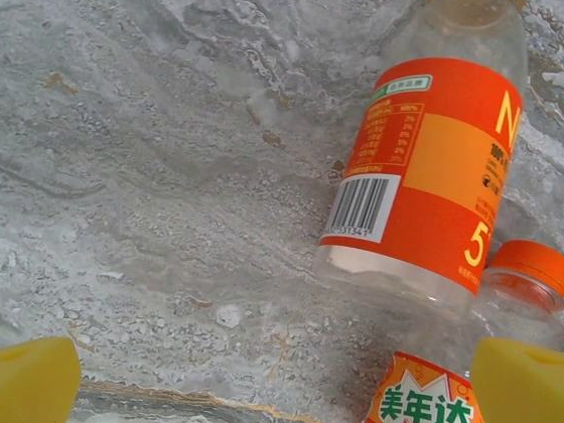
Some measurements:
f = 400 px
[request] Relative to the TCP, is the smaller orange-capped bottle off to the right? Answer yes or no.
[reply] Yes
[request] Relative to the TCP, is the orange label at (419, 196) off to the right? Answer yes or no.
[reply] Yes
[request] Should the gripper go up or down in the onboard camera view so it's aimed squarely at the orange label at (419, 196)?
[reply] Up
[request] How far is the smaller orange-capped bottle from the tool's pointing line, up or down, in the wrist camera image? Roughly is fine.
[reply] 5 cm down
